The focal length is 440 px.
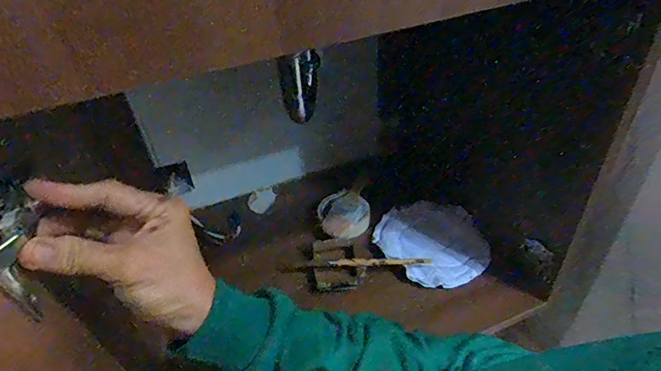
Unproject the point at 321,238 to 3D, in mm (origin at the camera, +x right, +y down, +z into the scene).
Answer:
(-13, 83, 686)

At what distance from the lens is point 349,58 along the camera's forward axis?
55.2cm

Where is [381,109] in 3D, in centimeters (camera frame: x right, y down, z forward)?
(6.9, -10.2, 59.6)

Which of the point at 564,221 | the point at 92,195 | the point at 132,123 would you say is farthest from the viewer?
the point at 132,123

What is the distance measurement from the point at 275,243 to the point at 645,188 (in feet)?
1.616

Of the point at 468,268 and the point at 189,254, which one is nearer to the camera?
the point at 189,254

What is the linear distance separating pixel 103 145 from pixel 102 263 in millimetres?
443

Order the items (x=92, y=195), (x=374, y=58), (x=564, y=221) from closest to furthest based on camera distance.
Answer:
(x=92, y=195) → (x=374, y=58) → (x=564, y=221)

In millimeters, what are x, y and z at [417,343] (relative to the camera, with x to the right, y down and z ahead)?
(75, 135, 378)

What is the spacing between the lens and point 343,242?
0.680 meters

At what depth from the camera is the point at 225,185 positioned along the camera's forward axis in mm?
796

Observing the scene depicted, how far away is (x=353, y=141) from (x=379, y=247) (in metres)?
0.169

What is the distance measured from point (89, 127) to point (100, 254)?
43.5 cm

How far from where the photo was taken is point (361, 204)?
73.4 centimetres

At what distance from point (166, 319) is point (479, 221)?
51.1 centimetres

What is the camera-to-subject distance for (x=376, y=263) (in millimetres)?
642

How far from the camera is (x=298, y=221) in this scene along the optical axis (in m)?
0.708

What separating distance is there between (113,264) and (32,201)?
0.064 metres

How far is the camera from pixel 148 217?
29.7cm

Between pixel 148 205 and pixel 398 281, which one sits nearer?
pixel 148 205

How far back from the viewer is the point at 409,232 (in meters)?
0.708

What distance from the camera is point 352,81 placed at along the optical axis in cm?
58.3
